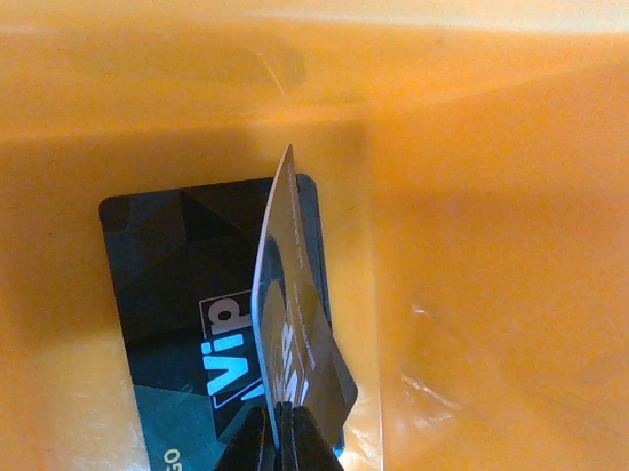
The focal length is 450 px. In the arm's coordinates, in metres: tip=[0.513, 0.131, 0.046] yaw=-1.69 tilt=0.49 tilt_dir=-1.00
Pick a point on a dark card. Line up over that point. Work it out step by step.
Dark card: pixel (181, 332)
Spot straight below the gripper: (235, 378)
Error right in the picture ≈ -0.014 m
Error up in the picture ≈ 0.014 m
Picture right, in the arm's axes = (cos(yaw), sin(yaw)) = (cos(-1.69), sin(-1.69)) = (-0.119, -0.993)
Picture up, in the arm's axes = (-sin(yaw), cos(yaw)) = (0.993, -0.119)
Move = error right × picture right + error up × picture up = -0.014 × (-0.119, -0.993) + 0.014 × (0.993, -0.119) = (0.016, 0.012) m
Goal = tip + move = (0.513, 0.131) + (0.016, 0.012) = (0.529, 0.143) m
Length of the move = √(0.016² + 0.012²) = 0.02000 m
Lined up before the move (within 0.02 m)? 0.02000 ≥ 0.02, so no
